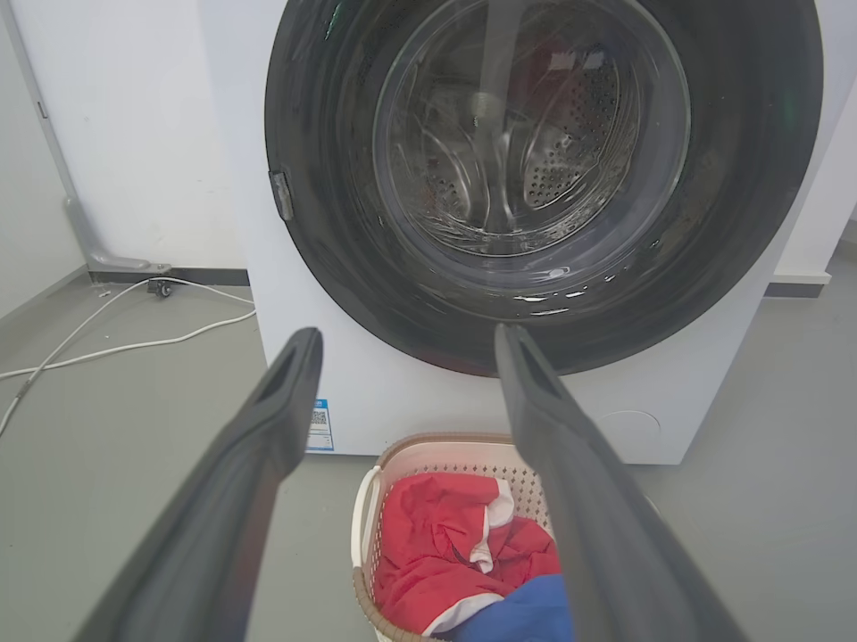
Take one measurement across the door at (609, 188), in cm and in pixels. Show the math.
Actual span: about 48.3 cm
Opposite edges: (272, 188), (798, 188)
Span in the image = 798 - 272 = 526 px
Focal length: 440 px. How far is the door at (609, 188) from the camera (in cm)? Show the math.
Depth = focal length * actual span / span in the image = 440 * 48.3 / 526 = 40.4 cm
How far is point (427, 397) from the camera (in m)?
0.601
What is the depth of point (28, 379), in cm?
86.7
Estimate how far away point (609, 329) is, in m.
0.472
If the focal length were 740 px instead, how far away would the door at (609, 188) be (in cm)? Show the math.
Depth = focal length * actual span / span in the image = 740 * 48.3 / 526 = 68.0 cm
